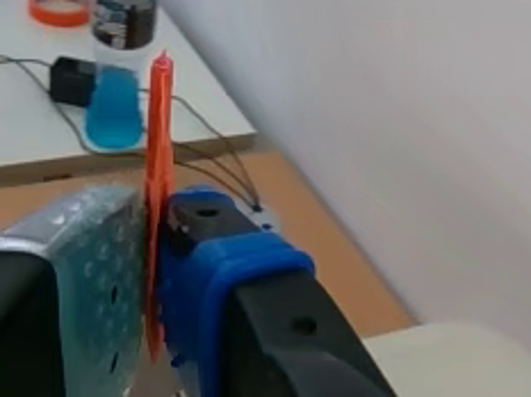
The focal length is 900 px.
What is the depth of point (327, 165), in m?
1.022
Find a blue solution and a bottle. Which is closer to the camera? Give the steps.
Blue solution: at (112, 124), depth ≈ 104.0 cm
Bottle: at (126, 10), depth ≈ 93.5 cm
Depths: 93.5 < 104.0
Answer: bottle
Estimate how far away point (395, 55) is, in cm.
87.7
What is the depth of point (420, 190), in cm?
87.4
